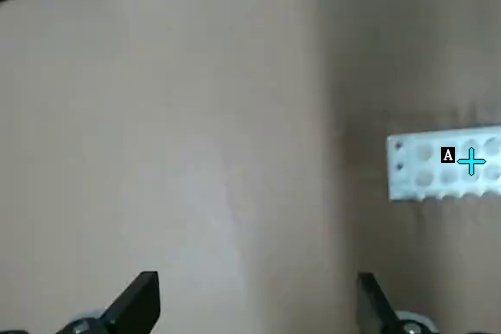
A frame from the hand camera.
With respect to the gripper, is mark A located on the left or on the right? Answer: Right.
